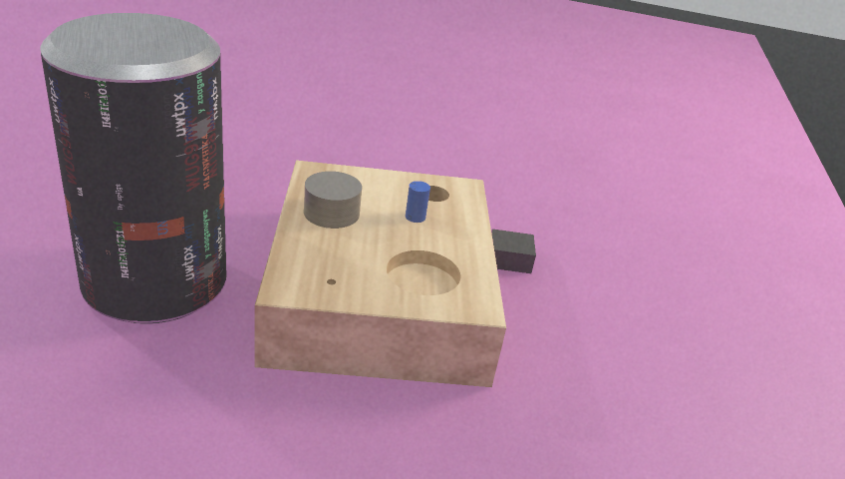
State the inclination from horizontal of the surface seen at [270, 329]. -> ~90 deg
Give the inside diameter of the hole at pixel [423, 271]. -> ~3.4 centimetres
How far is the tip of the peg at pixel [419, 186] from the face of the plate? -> ~1.8 centimetres
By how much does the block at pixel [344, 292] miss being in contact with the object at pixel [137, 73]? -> ~2.3 centimetres
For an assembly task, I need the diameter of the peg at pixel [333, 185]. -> ~2.7 centimetres
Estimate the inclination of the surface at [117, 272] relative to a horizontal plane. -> ~90 deg
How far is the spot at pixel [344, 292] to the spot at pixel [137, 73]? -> ~11.8 centimetres
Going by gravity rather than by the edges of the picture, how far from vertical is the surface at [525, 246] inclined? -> ~90 deg
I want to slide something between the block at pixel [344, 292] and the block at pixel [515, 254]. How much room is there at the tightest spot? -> ~0.6 centimetres
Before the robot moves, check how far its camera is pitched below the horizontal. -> ~34 deg
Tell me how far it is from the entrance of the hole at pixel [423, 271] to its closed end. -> ~0.8 centimetres
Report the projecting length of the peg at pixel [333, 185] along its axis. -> ~1.6 centimetres
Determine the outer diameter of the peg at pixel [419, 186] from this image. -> ~1.0 centimetres
